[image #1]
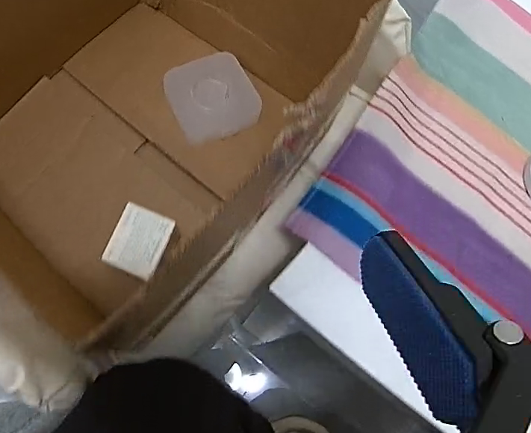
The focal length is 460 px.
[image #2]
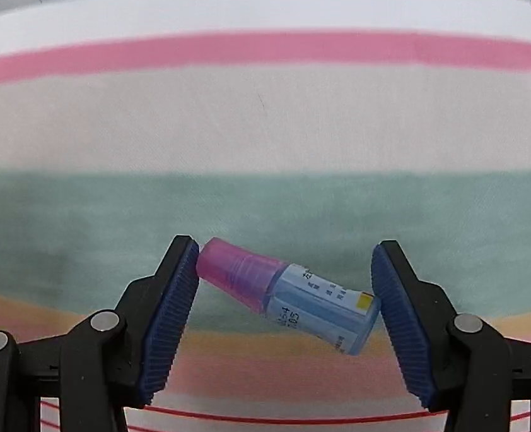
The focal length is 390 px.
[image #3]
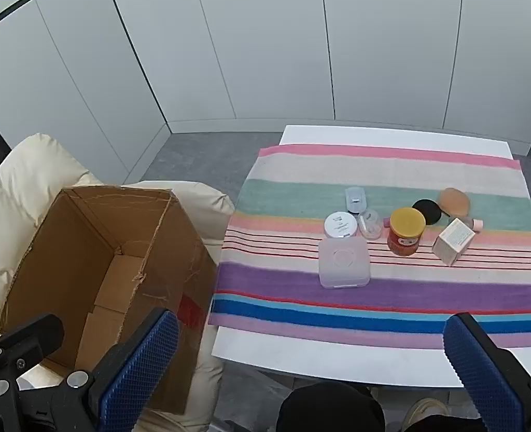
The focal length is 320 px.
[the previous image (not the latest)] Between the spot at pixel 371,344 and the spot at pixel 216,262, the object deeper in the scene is the spot at pixel 371,344.
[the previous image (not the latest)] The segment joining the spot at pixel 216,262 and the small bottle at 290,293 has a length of 29 mm.
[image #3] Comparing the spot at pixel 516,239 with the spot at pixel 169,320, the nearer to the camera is the spot at pixel 169,320.
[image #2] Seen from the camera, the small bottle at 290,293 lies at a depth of 111 mm.
